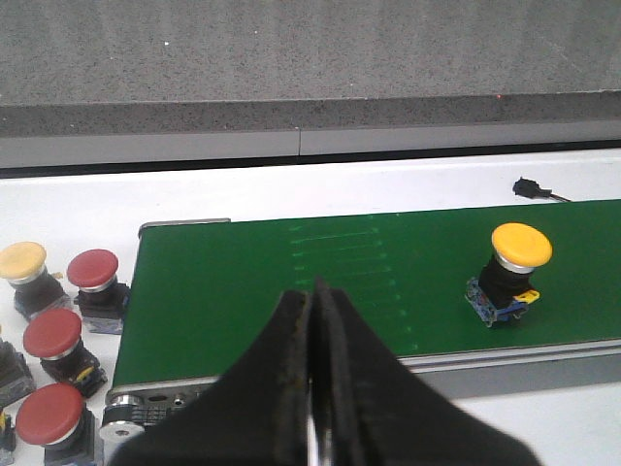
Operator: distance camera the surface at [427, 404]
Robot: 0.069 m
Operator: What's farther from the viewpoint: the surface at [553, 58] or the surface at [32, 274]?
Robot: the surface at [553, 58]
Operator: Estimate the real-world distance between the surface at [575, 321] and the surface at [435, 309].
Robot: 0.105 m
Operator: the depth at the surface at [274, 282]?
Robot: 0.383 m
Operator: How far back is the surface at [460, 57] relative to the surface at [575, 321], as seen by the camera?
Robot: 0.268 m
